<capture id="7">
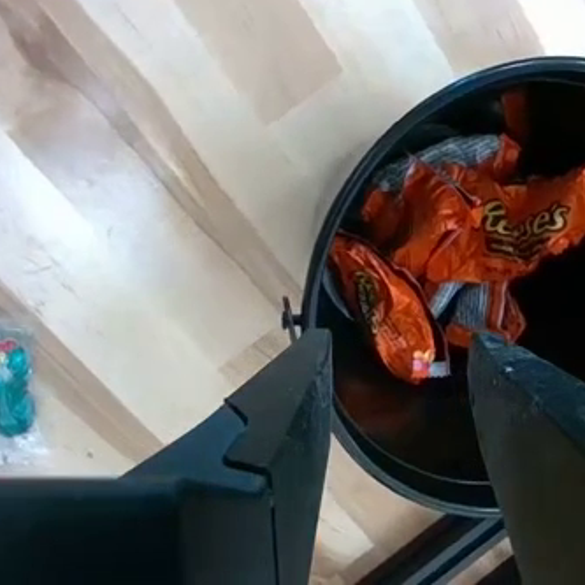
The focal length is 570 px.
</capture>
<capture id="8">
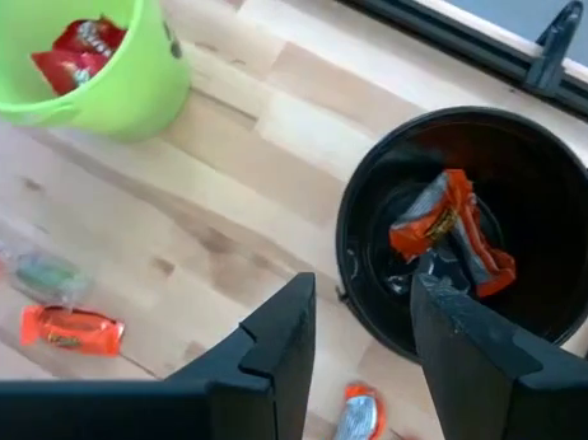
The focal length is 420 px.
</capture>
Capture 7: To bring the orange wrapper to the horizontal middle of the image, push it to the left.
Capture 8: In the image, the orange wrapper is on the left.
